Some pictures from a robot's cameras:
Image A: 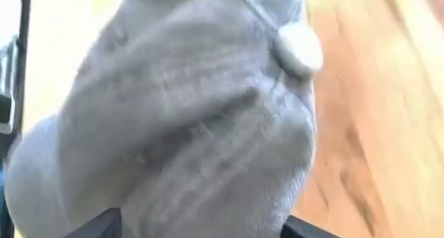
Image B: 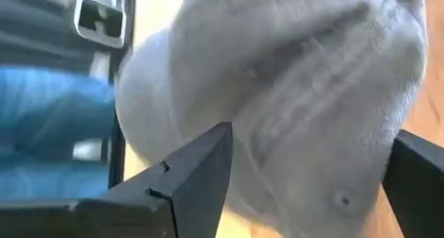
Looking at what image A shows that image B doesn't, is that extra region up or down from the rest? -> Up.
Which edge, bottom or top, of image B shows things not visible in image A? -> Bottom.
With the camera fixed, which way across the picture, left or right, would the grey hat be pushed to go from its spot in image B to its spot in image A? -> Left.
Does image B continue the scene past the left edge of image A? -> Yes.
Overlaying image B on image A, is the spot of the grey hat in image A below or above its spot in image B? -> Below.
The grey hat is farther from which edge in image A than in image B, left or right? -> Right.
